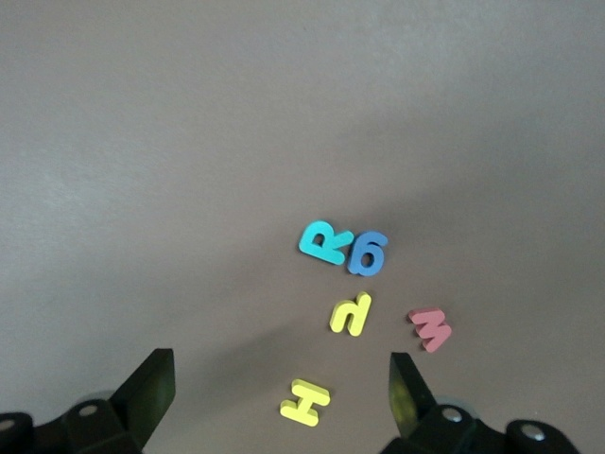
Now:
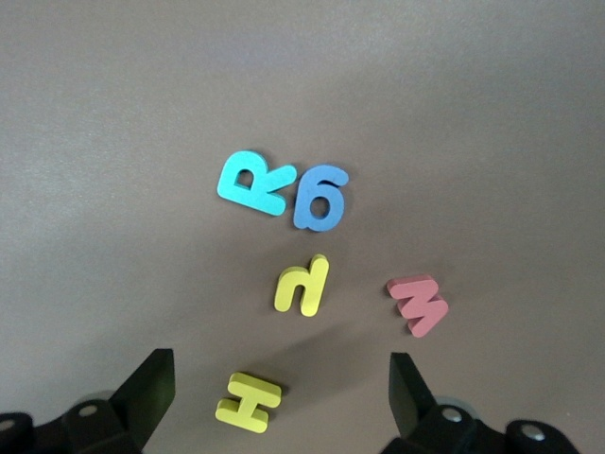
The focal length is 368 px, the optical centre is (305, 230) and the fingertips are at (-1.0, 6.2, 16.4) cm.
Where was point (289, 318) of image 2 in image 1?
[341, 337]
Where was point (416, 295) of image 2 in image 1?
[429, 321]
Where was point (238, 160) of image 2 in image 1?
[315, 227]
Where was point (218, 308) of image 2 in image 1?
[290, 329]
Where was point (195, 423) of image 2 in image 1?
[264, 417]
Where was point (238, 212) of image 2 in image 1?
[312, 261]
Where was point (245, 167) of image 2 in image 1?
[319, 232]
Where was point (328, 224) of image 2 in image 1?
[372, 271]
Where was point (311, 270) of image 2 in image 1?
[358, 303]
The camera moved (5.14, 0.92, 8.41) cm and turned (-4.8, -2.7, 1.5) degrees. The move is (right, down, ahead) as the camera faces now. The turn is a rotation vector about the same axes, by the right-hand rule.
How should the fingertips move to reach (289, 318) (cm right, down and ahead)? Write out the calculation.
Same point in image 1: (341, 337)
Lens distortion: small
Corrected for the turn = (341, 337) rotated by (4.8, 2.7, -1.5) degrees = (360, 304)
Parallax in x = 360 - 289 = 71 px
Pixels from centre = 360 - 305 = 55 px
Depth = (focal length × move right - pixels from centre × move ahead) / parallax = (368 × 5.14 - 55 × 8.41) / 71 = (1891.52 - 462.55) / 71 = 1428.97 / 71 = 20.1 cm
Right of the camera = (x - centre x) × depth / focal length = (289 - 305) × 20.1 / 368 = -0.9 cm
Down from the camera = (y - centre y) × depth / focal length = (318 - 230) × 20.1 / 368 = 4.8 cm
Offset = (right, down, depth) - fingertips = (-0.9, 4.8, 20.1) - (-1.0, 6.2, 16.4) = (0.1, -1.4, 3.7) cm
Between the fingers? no
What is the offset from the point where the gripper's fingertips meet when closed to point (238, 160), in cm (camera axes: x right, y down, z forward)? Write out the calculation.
Same point in image 1: (315, 227)
Lens distortion: small
Corrected for the turn = (315, 227) rotated by (4.8, 2.7, -1.5) degrees = (332, 196)
Parallax in x = 332 - 238 = 94 px
Pixels from centre = 332 - 305 = 27 px
Depth = (focal length × move right - pixels from centre × move ahead) / parallax = (368 × 5.14 - 27 × 8.41) / 94 = (1891.52 - 227.07) / 94 = 1664.45 / 94 = 17.7 cm
Right of the camera = (x - centre x) × depth / focal length = (238 - 305) × 17.7 / 368 = -3.2 cm
Down from the camera = (y - centre y) × depth / focal length = (160 - 230) × 17.7 / 368 = -3.4 cm
Offset = (right, down, depth) - fingertips = (-3.2, -3.4, 17.7) - (-1.0, 6.2, 16.4) = (-2.2, -9.6, 1.3) cm
Between the fingers? no
